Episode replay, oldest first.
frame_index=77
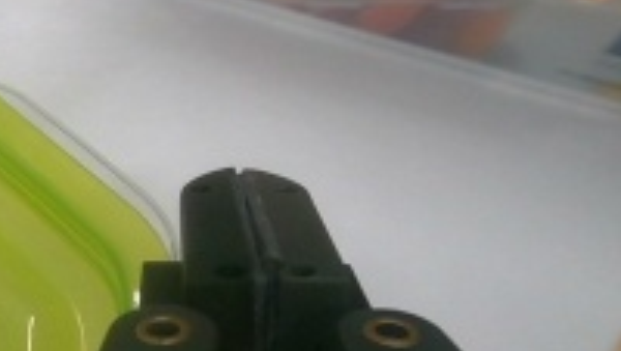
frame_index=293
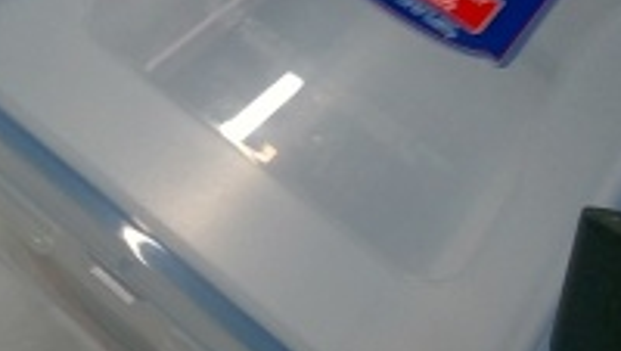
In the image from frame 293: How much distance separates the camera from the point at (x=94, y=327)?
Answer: 155 mm
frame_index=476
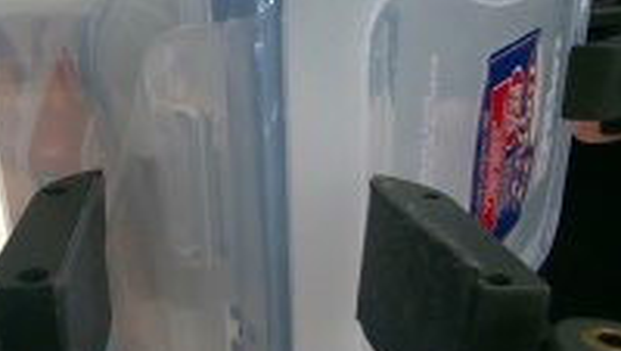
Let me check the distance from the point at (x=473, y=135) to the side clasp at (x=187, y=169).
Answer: 115 mm
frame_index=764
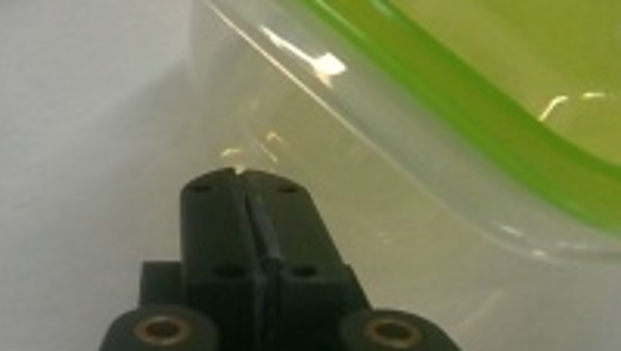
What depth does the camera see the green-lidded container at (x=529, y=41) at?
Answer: 172 mm
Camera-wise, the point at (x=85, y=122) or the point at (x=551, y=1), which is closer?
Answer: the point at (x=85, y=122)
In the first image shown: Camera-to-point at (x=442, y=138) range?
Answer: 210 mm
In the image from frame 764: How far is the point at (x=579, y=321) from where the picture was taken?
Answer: 145 mm
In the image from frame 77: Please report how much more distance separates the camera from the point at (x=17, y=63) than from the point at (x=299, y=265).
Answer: 98 mm
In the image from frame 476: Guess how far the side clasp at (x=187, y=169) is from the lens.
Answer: 109 mm
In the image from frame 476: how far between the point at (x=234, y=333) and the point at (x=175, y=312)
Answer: 16 mm
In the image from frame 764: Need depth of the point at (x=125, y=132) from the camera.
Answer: 131 mm
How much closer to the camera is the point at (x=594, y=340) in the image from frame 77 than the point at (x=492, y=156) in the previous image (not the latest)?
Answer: 32 mm
